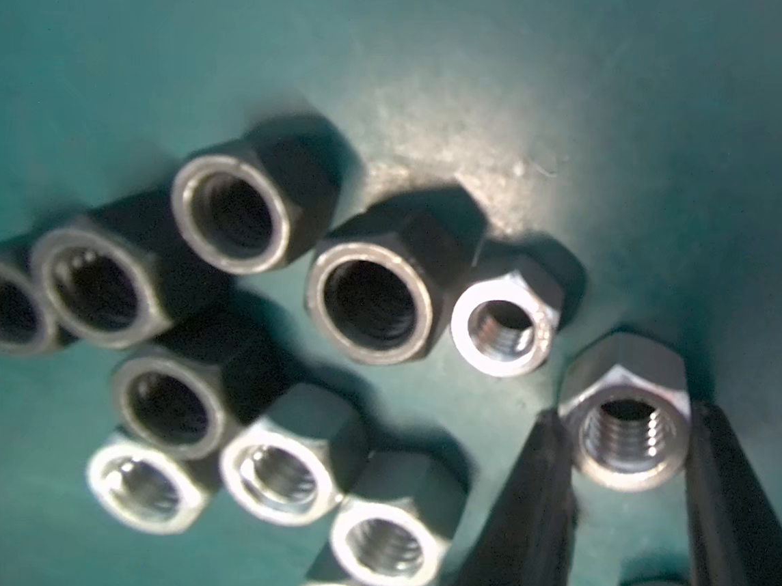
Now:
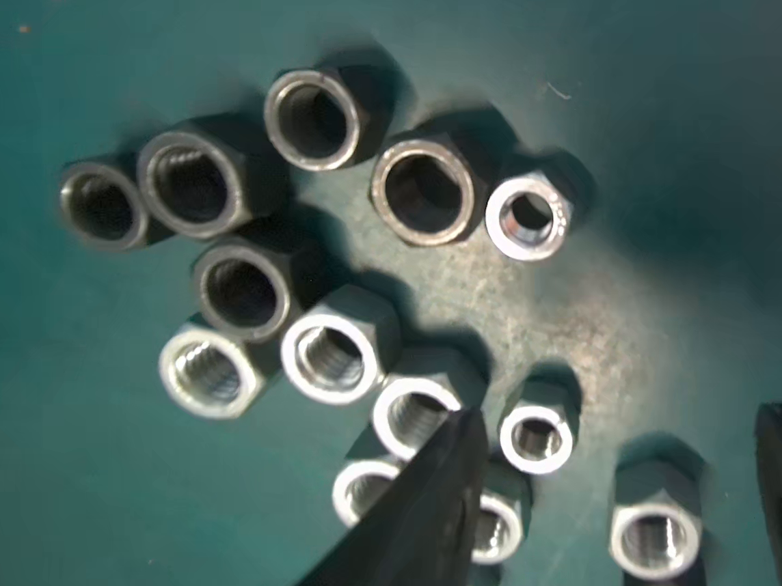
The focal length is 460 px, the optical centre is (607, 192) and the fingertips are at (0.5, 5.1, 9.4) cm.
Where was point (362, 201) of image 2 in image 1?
[300, 307]
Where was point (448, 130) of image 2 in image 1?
[396, 227]
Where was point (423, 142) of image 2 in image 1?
[364, 245]
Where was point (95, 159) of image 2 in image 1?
out of view
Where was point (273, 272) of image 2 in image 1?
[200, 388]
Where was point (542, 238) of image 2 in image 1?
[522, 350]
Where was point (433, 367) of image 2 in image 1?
[398, 486]
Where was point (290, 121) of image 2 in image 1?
[209, 211]
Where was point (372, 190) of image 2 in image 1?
[308, 300]
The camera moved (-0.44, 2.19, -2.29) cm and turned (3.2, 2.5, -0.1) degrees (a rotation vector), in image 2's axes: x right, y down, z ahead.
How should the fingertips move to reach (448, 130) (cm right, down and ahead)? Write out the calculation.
Same point in image 1: (396, 227)
Lens distortion: small
Corrected for the turn = (396, 227) rotated by (-3.2, -2.5, 0.1) degrees = (370, 254)
Disparity in y = 254 - 130 = 124 px
Pixels from centre = 254 - 192 = 62 px
Depth = (focal length * move down - pixels from centre * move ahead) / disparity = (460 * 2.19 - 62 * (-2.29)) / 124 = (1007.4 - (-141.98)) / 124 = 1149.38 / 124 = 9.3 cm
Right of the camera = (x - centre x) * depth / focal length = (448 - 607) * 9.3 / 460 = -3.2 cm
Down from the camera = (y - centre y) * depth / focal length = (130 - 192) * 9.3 / 460 = -1.3 cm
Offset = (right, down, depth) - fingertips = (-3.2, -1.3, 9.3) - (0.5, 5.1, 9.4) = (-3.7, -6.4, -0.1) cm
Between the fingers? no
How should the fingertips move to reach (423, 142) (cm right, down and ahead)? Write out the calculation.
Same point in image 1: (364, 245)
Lens distortion: small
Corrected for the turn = (364, 245) rotated by (-3.2, -2.5, 0.1) degrees = (335, 272)
Disparity in y = 272 - 142 = 130 px
Pixels from centre = 272 - 192 = 80 px
Depth = (focal length * move down - pixels from centre * move ahead) / disparity = (460 * 2.19 - 80 * (-2.29)) / 130 = (1007.4 - (-183.2)) / 130 = 1190.6 / 130 = 9.2 cm
Right of the camera = (x - centre x) * depth / focal length = (423 - 607) * 9.2 / 460 = -3.7 cm
Down from the camera = (y - centre y) * depth / focal length = (142 - 192) * 9.2 / 460 = -1.0 cm
Offset = (right, down, depth) - fingertips = (-3.7, -1.0, 9.2) - (0.5, 5.1, 9.4) = (-4.2, -6.1, -0.2) cm
Between the fingers? no
